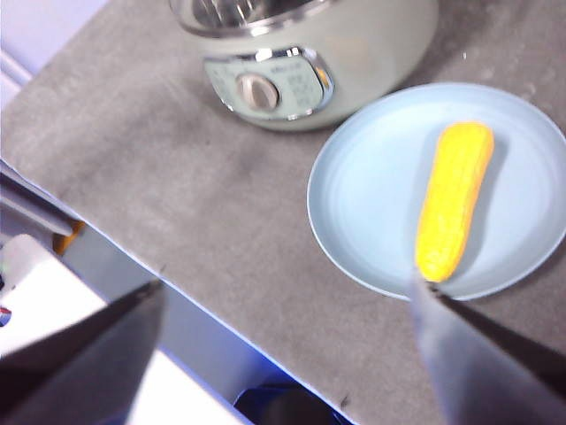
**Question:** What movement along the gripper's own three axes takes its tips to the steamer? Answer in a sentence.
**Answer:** It needs 53 mm right, 80 mm up and 236 mm forward.

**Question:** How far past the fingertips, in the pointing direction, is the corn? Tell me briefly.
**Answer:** Around 154 mm forward.

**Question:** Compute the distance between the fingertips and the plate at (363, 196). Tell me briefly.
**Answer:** 234 mm in a straight line.

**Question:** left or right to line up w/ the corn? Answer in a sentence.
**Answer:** That's right.

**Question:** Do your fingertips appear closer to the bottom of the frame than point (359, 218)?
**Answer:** Yes.

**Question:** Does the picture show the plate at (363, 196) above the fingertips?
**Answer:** Yes.

